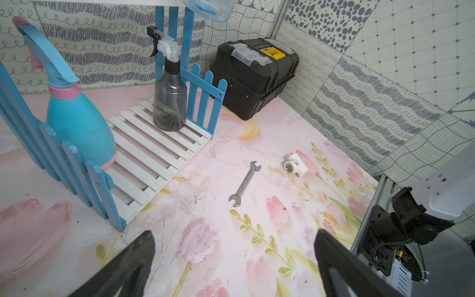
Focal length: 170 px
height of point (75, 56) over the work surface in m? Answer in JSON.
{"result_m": 0.070}
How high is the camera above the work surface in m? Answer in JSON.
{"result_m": 0.341}
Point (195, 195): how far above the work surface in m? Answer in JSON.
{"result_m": 0.000}
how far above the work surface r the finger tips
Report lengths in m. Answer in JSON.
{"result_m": 0.243}
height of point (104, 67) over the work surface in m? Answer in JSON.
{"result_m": 0.040}
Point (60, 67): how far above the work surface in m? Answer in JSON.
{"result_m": 0.199}
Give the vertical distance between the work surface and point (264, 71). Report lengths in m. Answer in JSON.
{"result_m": 0.173}
